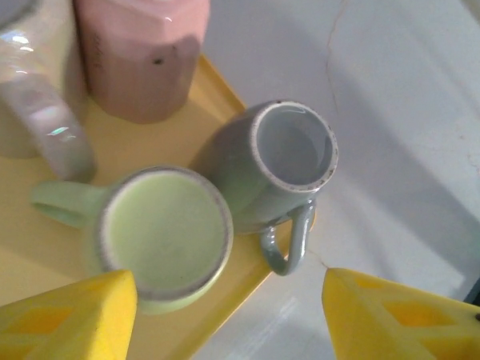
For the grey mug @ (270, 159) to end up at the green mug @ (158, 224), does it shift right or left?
left
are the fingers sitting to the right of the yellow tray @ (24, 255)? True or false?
true
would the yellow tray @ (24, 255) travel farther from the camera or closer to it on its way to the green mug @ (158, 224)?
closer
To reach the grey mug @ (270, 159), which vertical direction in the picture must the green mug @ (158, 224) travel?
up
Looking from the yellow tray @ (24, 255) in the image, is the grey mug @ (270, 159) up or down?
up
